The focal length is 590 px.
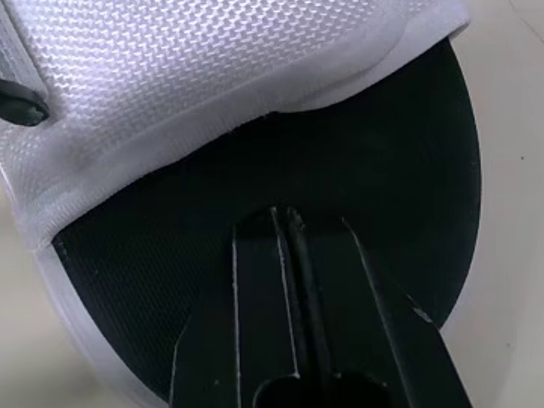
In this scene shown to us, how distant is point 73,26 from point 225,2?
2.5cm

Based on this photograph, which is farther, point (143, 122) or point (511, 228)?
point (511, 228)

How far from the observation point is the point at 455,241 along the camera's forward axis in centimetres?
11.2

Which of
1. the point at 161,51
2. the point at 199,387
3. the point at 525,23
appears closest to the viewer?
the point at 199,387

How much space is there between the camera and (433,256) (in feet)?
0.36

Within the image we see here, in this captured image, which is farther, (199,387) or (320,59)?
(320,59)

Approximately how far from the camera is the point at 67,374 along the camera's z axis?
0.329 ft

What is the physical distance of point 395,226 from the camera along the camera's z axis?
108 mm

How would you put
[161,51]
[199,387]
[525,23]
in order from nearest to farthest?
[199,387], [161,51], [525,23]

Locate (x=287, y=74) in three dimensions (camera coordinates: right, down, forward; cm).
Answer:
(0.2, -2.0, 9.1)

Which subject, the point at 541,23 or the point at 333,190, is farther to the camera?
the point at 541,23

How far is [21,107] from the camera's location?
0.08 m

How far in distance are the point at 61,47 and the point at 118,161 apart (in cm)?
2.1

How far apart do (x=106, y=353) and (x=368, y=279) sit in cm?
5.0

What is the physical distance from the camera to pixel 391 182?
0.360ft

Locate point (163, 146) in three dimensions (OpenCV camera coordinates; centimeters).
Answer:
(-1.7, -0.9, 9.1)

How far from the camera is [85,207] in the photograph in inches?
3.77

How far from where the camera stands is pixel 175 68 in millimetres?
89

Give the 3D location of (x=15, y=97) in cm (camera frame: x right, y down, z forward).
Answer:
(-3.6, -1.5, 7.9)

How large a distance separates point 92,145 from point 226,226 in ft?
0.09

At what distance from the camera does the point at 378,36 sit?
0.09 m

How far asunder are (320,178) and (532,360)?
5.6 cm

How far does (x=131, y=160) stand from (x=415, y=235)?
0.172 ft
